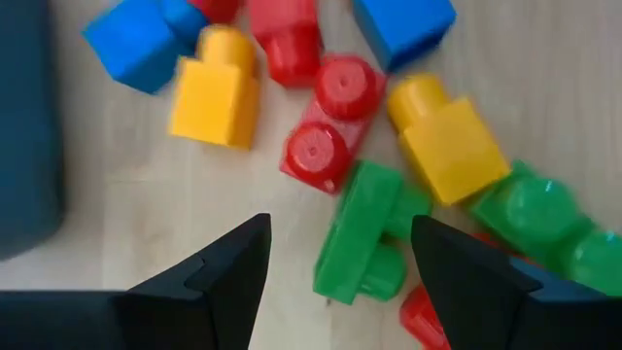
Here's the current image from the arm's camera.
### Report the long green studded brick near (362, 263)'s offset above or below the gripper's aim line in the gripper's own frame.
26 millimeters down

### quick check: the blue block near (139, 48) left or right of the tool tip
Left

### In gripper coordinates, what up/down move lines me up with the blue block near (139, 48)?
63 millimeters up

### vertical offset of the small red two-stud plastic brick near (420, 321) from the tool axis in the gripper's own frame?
52 millimeters down

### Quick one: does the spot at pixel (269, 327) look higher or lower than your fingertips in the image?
Lower

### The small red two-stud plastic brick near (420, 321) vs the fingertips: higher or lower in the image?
Lower

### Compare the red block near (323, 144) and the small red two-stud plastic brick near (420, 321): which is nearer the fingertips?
The red block

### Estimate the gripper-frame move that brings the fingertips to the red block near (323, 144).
6 millimeters left, 24 millimeters up, 32 millimeters forward

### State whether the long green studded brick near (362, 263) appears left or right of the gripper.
Right

